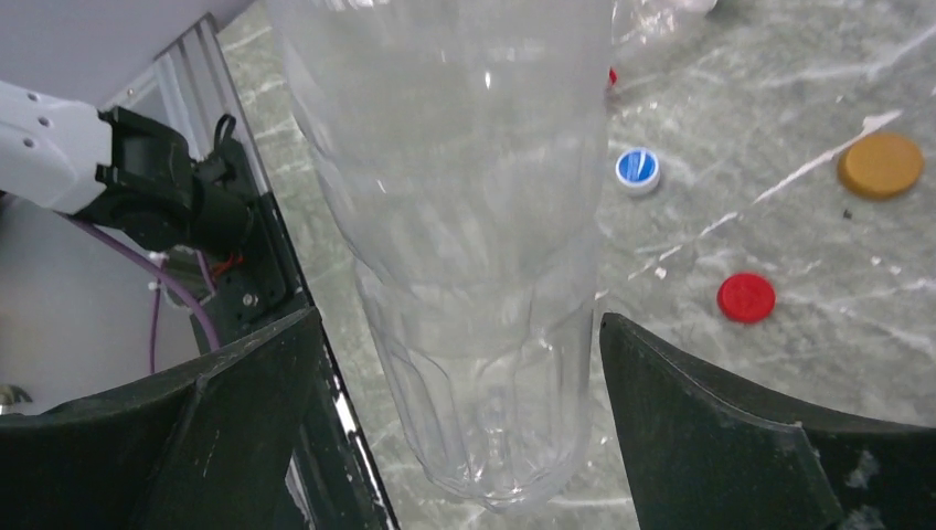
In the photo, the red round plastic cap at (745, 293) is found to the right of the gripper.
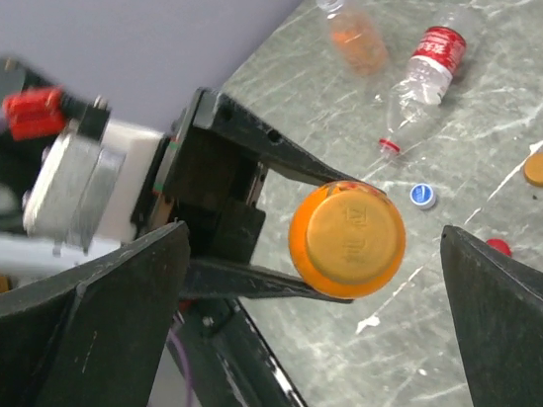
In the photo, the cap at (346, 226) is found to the right of the gripper.
